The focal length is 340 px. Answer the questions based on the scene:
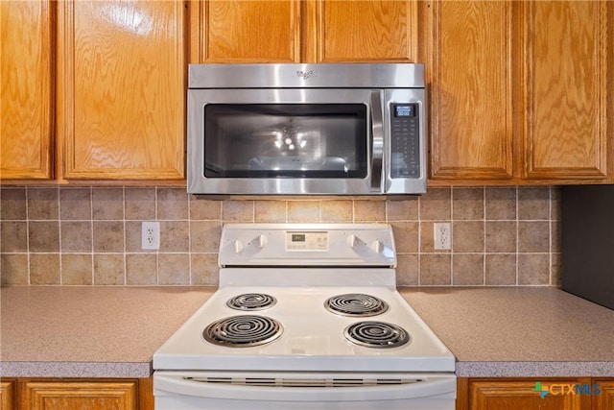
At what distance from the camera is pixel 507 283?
1562mm

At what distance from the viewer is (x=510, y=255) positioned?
5.12 feet

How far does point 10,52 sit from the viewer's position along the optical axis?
1.25 meters

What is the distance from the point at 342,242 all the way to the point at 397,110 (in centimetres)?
59

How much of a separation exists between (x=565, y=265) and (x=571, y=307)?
292 millimetres

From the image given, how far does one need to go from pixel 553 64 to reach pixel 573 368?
1.01 metres

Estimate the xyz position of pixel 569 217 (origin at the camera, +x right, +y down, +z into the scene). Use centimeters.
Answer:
(113, 5, 148)

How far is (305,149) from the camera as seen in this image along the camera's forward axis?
118 centimetres

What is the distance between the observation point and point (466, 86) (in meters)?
1.24

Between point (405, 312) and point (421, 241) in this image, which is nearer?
point (405, 312)

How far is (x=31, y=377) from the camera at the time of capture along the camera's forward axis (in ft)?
3.01

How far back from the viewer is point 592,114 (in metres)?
1.23

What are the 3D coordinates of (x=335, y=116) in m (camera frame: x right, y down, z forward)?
(0.10, -0.31, 1.19)

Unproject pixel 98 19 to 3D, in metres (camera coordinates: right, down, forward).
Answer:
(-0.76, -0.68, 1.26)

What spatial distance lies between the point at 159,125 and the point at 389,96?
82cm

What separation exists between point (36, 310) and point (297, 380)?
1.04 meters

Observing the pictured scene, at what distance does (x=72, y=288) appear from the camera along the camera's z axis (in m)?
1.55

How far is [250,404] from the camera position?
876 mm

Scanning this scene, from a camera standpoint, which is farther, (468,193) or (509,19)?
(468,193)

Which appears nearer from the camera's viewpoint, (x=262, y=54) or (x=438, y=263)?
(x=262, y=54)

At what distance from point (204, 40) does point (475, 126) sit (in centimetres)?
103
